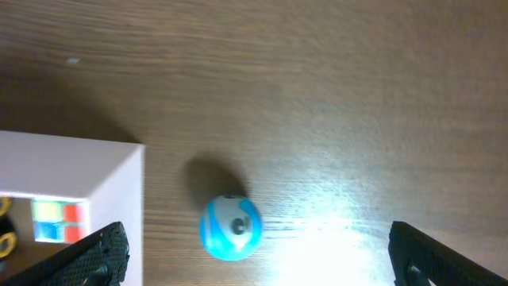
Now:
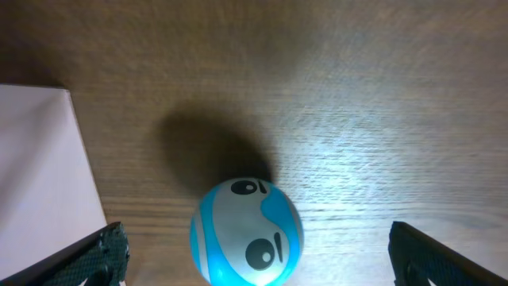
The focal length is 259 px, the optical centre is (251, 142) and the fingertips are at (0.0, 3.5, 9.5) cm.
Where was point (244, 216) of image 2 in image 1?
[229, 208]
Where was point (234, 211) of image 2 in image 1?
[224, 206]
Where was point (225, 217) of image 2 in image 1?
[220, 209]
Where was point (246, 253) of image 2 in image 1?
[229, 225]
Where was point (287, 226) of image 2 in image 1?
[253, 214]
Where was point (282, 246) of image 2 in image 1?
[249, 223]
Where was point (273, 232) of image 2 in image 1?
[244, 215]
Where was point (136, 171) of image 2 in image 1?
[168, 192]
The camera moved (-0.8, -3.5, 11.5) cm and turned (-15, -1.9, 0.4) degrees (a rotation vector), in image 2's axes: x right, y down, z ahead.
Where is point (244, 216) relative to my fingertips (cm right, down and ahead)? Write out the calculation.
Same point in image 1: (229, 208)
Lens distortion: small
Without the rotation = (229, 208) rotated by (15, 1.9, -0.4) degrees = (238, 139)
Disparity in y = 139 - 216 = -77 px
Pixels from centre = 139 - 142 = -3 px
Depth = (focal length × move down - pixels from centre × move ahead) / disparity = (259 × (-3.5) - (-3) × 11.5) / (-77) = (-906.5 - (-34.5)) / (-77) = -872 / (-77) = 11.3 cm
Right of the camera = (x - centre x) × depth / focal length = (244 - 251) × 11.3 / 259 = -0.3 cm
Down from the camera = (y - centre y) × depth / focal length = (216 - 142) × 11.3 / 259 = 3.2 cm
From the fingertips = (right, down, depth) - fingertips = (-0.3, 3.2, 11.3) - (0.0, 3.5, 9.5) = (-0.3, -0.3, 1.8) cm
Between the fingers? no
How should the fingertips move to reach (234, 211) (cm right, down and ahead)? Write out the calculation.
Same point in image 1: (224, 206)
Lens distortion: small
Without the rotation = (224, 206) rotated by (15, 1.9, -0.4) degrees = (234, 137)
Disparity in y = 137 - 211 = -74 px
Pixels from centre = 137 - 142 = -5 px
Depth = (focal length × move down - pixels from centre × move ahead) / disparity = (259 × (-3.5) - (-5) × 11.5) / (-74) = (-906.5 - (-57.5)) / (-74) = -849 / (-74) = 11.5 cm
Right of the camera = (x - centre x) × depth / focal length = (234 - 251) × 11.5 / 259 = -0.8 cm
Down from the camera = (y - centre y) × depth / focal length = (211 - 142) × 11.5 / 259 = 3.1 cm
From the fingertips = (right, down, depth) - fingertips = (-0.8, 3.1, 11.5) - (0.0, 3.5, 9.5) = (-0.8, -0.4, 2.0) cm
Between the fingers? no
